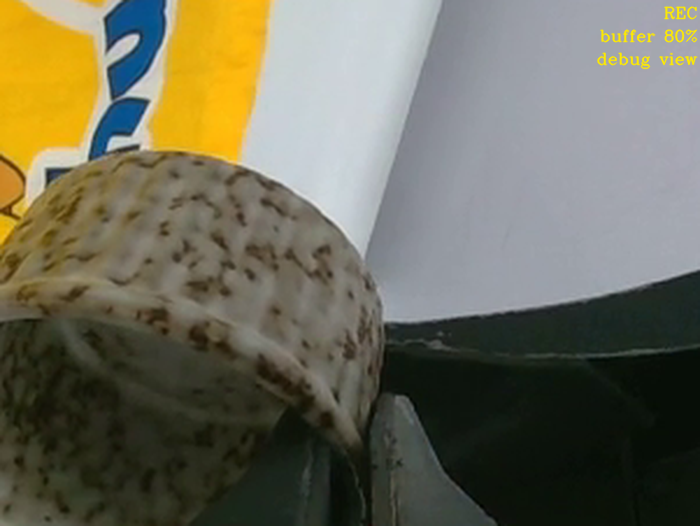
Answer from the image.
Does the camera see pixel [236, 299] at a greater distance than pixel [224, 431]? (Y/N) N
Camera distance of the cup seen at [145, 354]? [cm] roughly 16.6 cm
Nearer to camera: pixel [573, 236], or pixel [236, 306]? pixel [236, 306]
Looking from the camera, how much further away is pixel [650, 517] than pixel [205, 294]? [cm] roughly 6.2 cm
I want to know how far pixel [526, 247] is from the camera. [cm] roughly 81.7 cm
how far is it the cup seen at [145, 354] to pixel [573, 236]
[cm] roughly 66.8 cm
